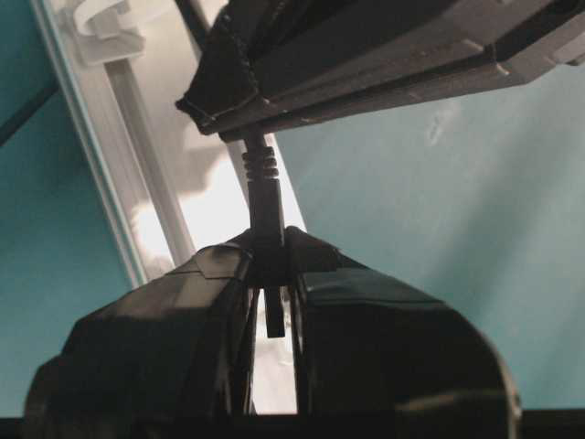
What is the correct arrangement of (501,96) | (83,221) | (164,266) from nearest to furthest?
(164,266) < (83,221) < (501,96)

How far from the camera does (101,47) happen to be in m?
0.17

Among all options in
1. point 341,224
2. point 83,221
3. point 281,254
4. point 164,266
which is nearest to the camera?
point 281,254

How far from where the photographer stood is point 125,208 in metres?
0.17

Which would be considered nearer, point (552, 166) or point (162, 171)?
point (162, 171)

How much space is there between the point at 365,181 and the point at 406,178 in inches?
0.84

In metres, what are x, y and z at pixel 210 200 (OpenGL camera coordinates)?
(-0.022, 0.005, -0.184)

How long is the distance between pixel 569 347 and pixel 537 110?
0.392ft

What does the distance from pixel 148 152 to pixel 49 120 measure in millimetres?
44

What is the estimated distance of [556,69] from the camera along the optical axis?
301 mm

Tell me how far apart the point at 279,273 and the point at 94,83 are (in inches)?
3.21

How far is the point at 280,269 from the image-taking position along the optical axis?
0.492ft

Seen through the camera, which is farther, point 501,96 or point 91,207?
point 501,96

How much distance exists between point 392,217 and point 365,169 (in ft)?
0.08

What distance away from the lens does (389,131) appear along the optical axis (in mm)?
254

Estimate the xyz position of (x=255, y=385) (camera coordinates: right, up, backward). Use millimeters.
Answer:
(-8, -54, -186)

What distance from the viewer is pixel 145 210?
0.18 metres

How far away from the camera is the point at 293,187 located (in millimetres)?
233

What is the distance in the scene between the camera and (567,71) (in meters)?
0.30

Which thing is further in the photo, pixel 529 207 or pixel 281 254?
pixel 529 207

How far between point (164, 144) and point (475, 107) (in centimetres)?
16.3

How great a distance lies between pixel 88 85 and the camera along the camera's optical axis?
0.571 feet

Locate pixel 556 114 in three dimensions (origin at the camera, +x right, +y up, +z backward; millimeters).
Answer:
(141, 52, -298)
